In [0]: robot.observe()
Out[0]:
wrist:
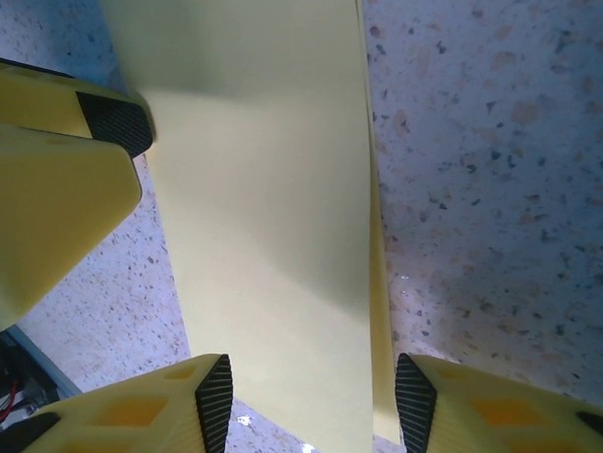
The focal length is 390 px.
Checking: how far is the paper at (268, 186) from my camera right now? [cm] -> 11 cm
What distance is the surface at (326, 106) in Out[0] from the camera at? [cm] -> 9 cm
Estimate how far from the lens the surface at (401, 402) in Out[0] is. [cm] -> 9 cm
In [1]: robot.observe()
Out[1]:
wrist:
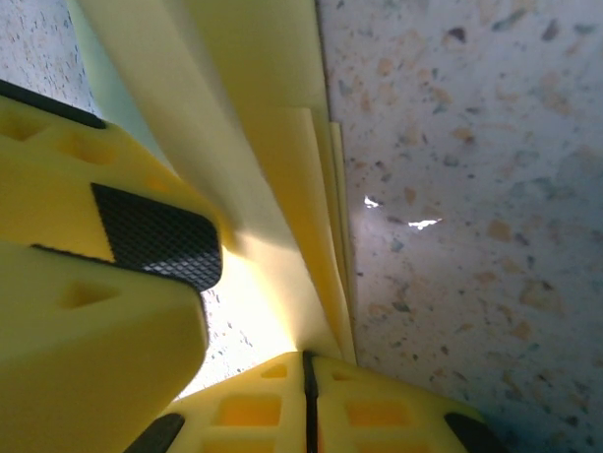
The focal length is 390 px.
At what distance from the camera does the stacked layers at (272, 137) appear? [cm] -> 7 cm
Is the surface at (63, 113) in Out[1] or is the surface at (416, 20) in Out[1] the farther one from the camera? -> the surface at (63, 113) in Out[1]
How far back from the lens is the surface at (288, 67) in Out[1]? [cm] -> 6 cm
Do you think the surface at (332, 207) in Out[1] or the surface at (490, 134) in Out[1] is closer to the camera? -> the surface at (490, 134) in Out[1]
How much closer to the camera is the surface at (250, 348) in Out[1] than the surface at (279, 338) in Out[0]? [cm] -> 2 cm
